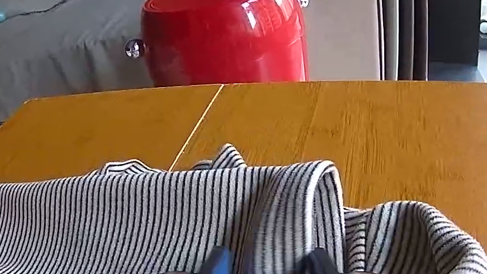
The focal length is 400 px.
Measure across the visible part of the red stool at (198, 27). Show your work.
Physical size ≈ 24.0 cm
Edge pixels: (141, 30), (304, 24)
Size in pixels = √((304 - 141)² + (30 - 24)²) = 163 px
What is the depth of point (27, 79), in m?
1.03
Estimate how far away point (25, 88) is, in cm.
104.6
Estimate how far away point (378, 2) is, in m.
0.76
